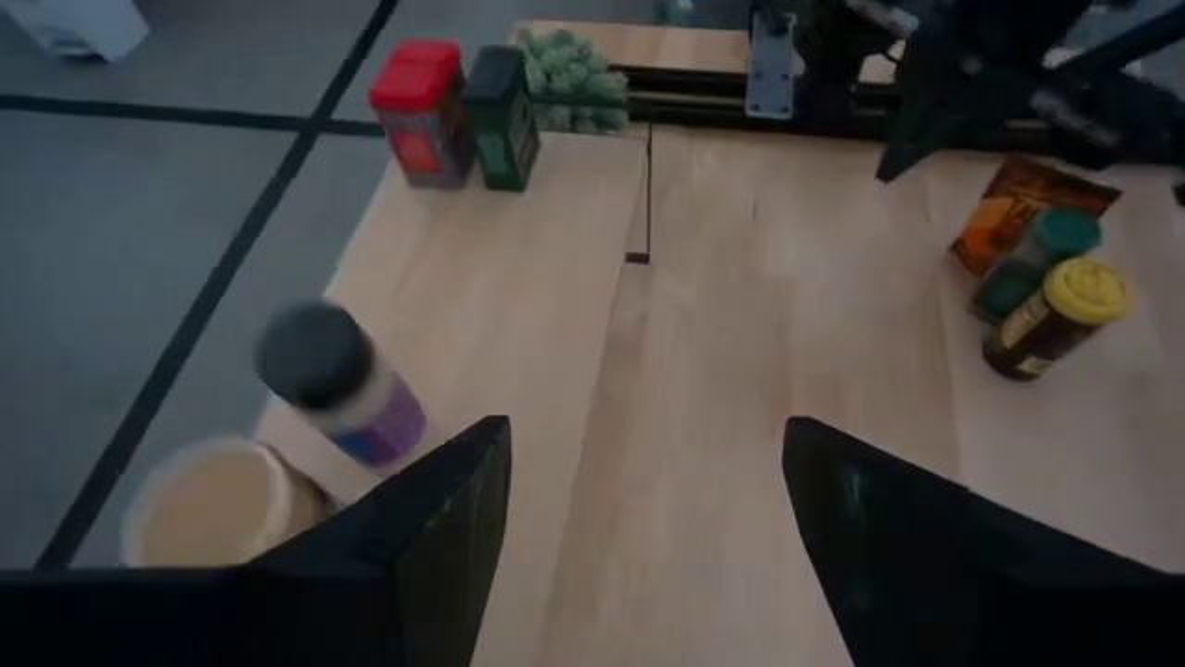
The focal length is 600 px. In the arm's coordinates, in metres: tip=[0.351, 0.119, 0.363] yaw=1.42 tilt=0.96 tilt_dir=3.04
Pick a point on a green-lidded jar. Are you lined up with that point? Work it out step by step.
Green-lidded jar: at (500, 113)
Spot straight below the gripper: below the picture
Offset right in the picture ≈ -0.083 m
Offset up in the picture ≈ 0.291 m
Picture right, in the arm's axes = (cos(yaw), sin(yaw)) = (cos(1.42), sin(1.42)) = (0.150, 0.989)
Picture up, in the arm's axes = (-sin(yaw), cos(yaw)) = (-0.989, 0.150)
Move = offset right * picture right + offset up * picture up = -0.083 * (0.150, 0.989) + 0.291 * (-0.989, 0.150) = (-0.300, -0.038) m
Target = tip + move = (0.351, 0.119) + (-0.300, -0.038) = (0.051, 0.081) m
Distance to move = sqrt((-0.300)^2 + (-0.038)^2) = 0.302 m
Lined up (within 0.02 m)? 0.302 >= 0.02, so no
